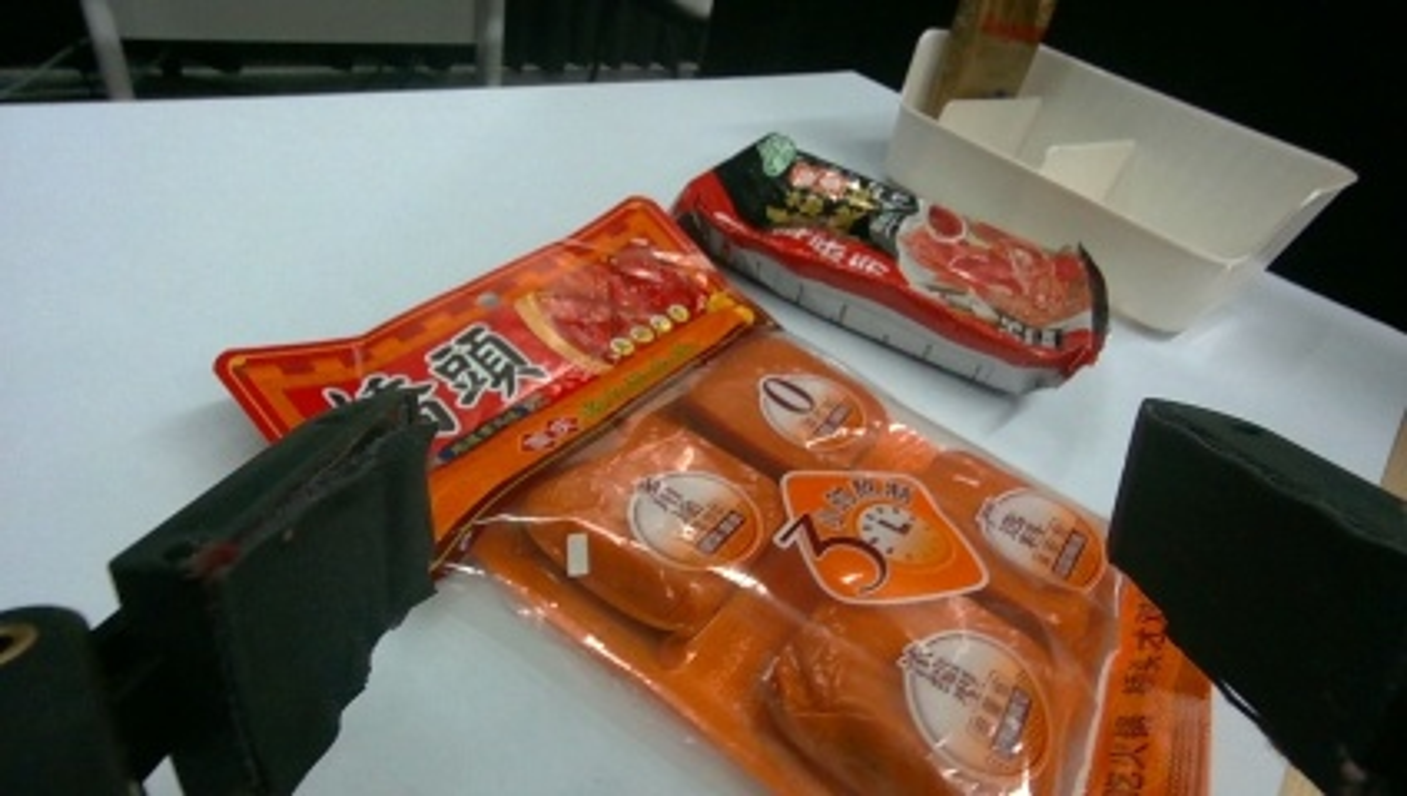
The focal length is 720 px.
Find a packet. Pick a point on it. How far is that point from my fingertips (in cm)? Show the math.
Where the fingertips would meet: at (765, 446), depth ≈ 11.4 cm
Packet: at (983, 303), depth ≈ 31.8 cm
Forward = object depth − fingertip depth = 31.8 − 11.4 = 20.4 cm
Right of the fingertips ≈ 11.4 cm
Down from the fingertips ≈ -5.0 cm
Total distance = √(forward² + right² + down²) = √(20.4² + 11.4² + (-5.0)²) = 23.9 cm
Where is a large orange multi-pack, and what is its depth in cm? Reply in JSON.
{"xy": [867, 605], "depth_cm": 17.8}
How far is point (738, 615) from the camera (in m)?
0.176
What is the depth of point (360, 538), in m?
0.071
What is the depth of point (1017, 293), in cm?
34.3
